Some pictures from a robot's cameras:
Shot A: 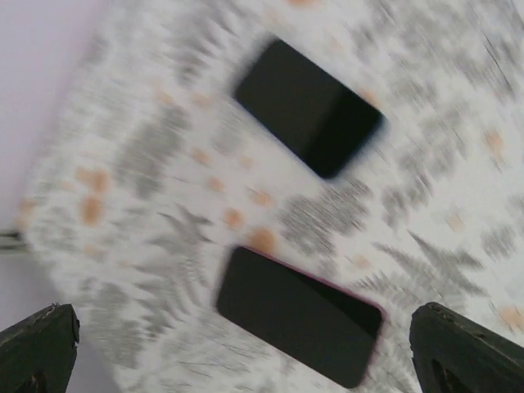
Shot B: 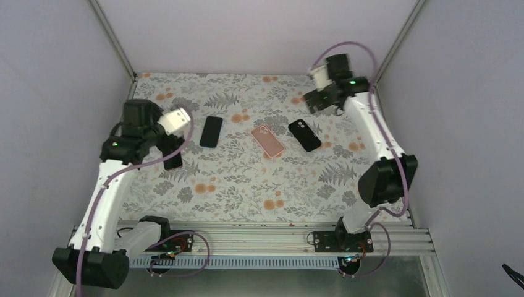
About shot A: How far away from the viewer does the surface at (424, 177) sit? around 10.9 inches
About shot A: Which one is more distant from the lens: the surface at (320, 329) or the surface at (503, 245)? the surface at (320, 329)
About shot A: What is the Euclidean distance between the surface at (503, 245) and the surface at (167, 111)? around 13.4 inches
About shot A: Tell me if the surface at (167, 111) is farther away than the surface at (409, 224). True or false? true
